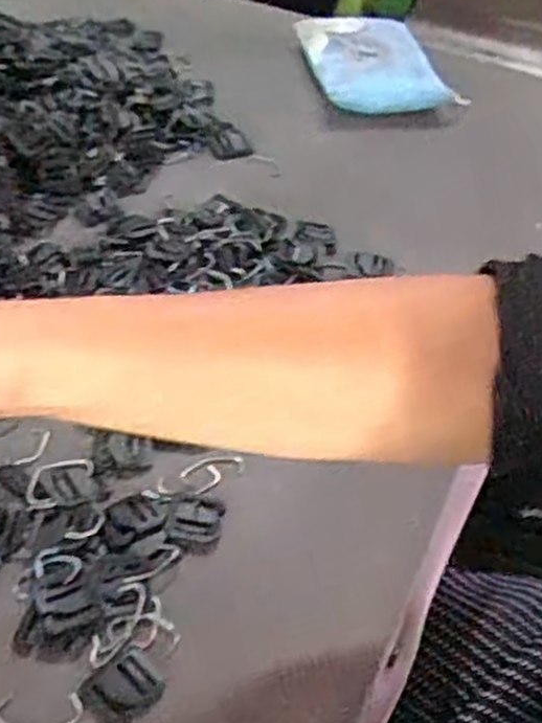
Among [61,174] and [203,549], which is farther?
[61,174]

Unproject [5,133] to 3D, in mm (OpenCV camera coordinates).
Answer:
(-203, -172, 652)

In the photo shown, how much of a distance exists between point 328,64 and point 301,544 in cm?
51.8

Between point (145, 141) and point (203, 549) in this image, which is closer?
point (203, 549)

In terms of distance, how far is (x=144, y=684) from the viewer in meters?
0.375

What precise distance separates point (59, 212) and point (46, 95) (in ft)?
0.389

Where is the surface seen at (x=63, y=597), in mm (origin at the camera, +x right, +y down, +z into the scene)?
(-106, 121, 401)

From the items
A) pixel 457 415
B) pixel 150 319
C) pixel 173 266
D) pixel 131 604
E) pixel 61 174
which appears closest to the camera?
pixel 150 319

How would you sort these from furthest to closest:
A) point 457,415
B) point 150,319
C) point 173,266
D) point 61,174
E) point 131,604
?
point 61,174 → point 173,266 → point 131,604 → point 457,415 → point 150,319

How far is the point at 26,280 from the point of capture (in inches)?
22.79

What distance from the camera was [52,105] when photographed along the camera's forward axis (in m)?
0.688

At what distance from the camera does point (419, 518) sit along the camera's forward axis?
0.445 metres

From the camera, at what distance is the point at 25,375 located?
0.878ft

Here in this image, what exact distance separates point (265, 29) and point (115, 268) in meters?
0.437

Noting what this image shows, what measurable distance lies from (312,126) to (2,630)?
52.6cm

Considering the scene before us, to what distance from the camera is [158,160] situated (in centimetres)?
69.5

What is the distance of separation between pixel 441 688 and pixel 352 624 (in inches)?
4.98

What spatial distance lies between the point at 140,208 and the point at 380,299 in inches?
14.77

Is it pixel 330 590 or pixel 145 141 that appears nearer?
pixel 330 590

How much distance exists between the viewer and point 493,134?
0.788 meters

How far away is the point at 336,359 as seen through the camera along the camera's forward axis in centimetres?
30.9

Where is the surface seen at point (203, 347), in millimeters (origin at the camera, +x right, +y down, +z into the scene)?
(-24, -4, 296)

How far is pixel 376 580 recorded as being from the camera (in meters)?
0.421
